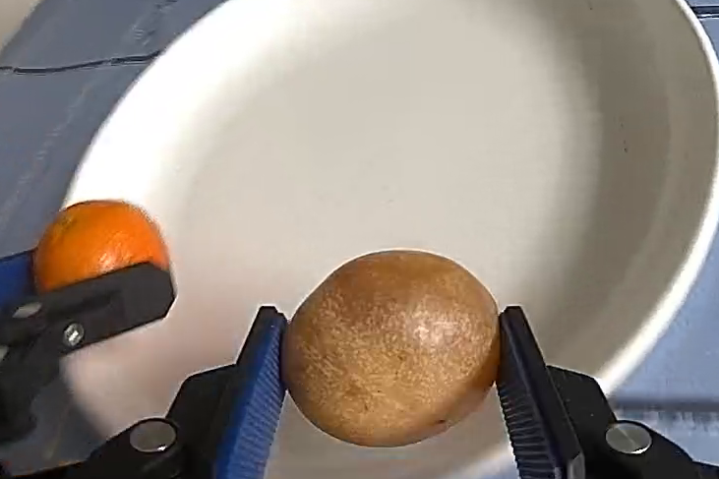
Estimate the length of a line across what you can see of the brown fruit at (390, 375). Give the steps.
Physical span ≈ 3.8 cm
Opposite edges: (390, 250), (390, 448)
Span in pixels = 448 - 250 = 198 px
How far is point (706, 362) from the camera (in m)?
0.14
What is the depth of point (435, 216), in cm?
20.5
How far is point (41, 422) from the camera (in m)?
0.21
